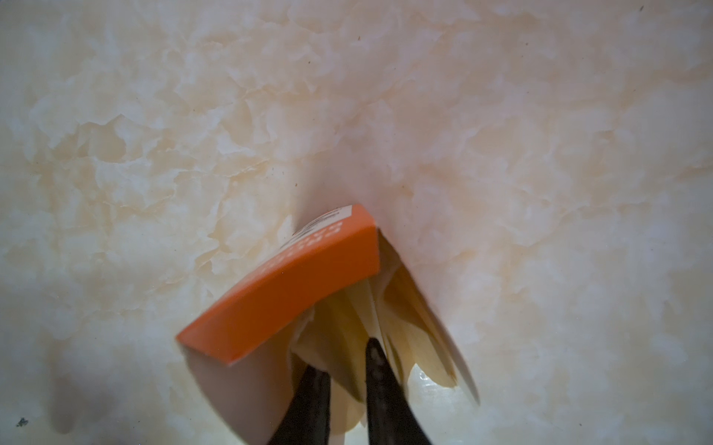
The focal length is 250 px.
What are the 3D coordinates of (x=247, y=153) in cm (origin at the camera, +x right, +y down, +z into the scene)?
(-6.7, -3.7, 17.0)

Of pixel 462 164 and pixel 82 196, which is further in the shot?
pixel 82 196

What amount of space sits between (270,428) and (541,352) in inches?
7.27

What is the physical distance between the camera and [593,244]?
0.521 ft

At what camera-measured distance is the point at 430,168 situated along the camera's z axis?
161mm

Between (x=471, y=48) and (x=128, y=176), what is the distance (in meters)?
0.243

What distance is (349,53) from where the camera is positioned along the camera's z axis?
0.158 m

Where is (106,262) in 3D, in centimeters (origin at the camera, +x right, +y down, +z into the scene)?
(-17.9, 3.6, 18.7)

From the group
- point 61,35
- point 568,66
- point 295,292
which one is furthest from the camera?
point 61,35

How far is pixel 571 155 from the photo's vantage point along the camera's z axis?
0.154 m

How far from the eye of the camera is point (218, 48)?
0.537 ft

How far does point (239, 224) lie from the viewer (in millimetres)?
176

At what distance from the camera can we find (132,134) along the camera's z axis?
0.175 metres

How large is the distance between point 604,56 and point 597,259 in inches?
4.54

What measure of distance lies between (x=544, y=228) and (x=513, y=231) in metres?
0.019

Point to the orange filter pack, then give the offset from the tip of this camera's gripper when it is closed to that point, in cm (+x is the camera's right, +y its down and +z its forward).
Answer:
[285,288], offset (-1.4, -3.3, -3.5)

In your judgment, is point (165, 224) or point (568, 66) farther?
point (165, 224)

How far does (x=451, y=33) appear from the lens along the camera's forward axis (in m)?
0.152
